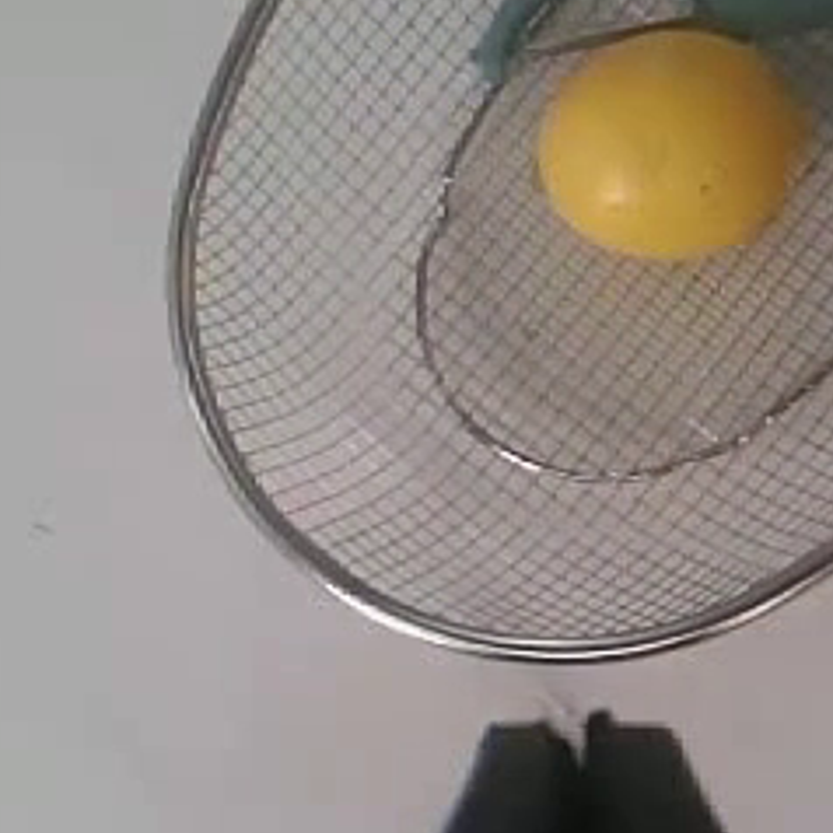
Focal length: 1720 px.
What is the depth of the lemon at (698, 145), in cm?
42.0
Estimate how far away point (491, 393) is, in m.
0.45
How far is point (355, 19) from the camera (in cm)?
43.9
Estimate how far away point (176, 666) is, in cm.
46.7
